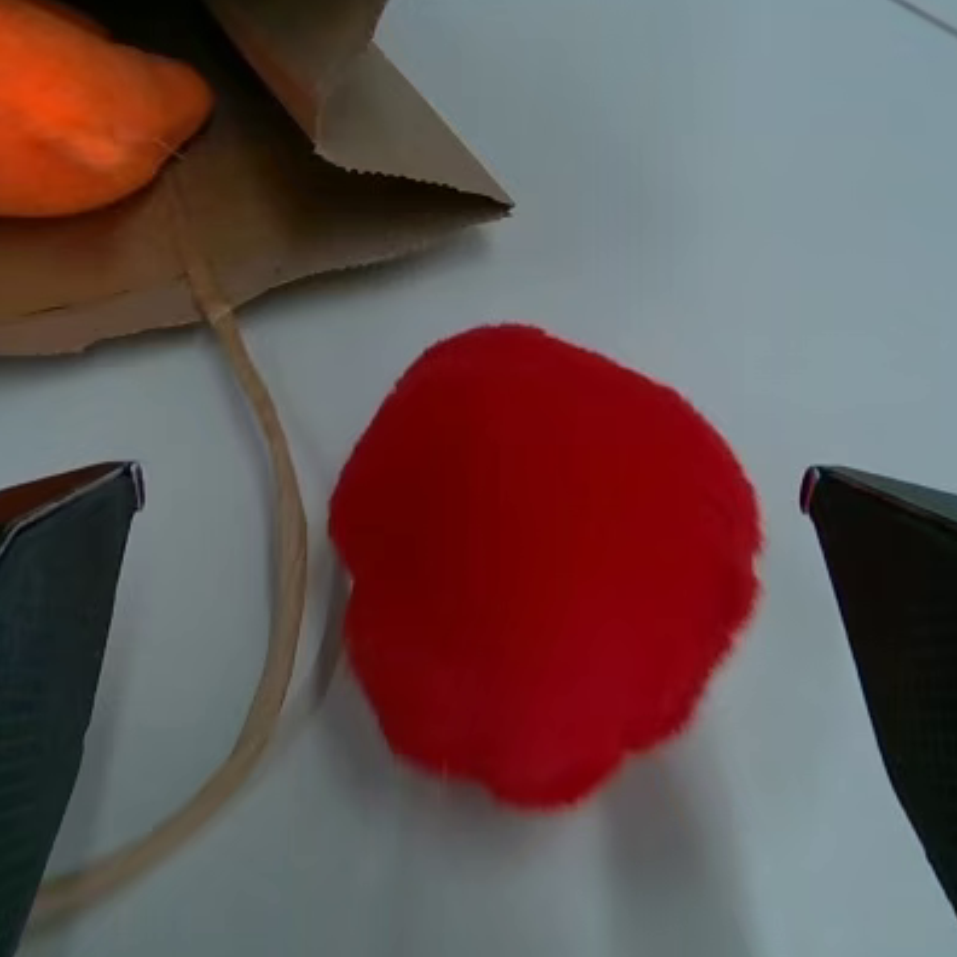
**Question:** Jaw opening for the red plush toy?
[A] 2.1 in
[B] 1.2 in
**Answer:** A

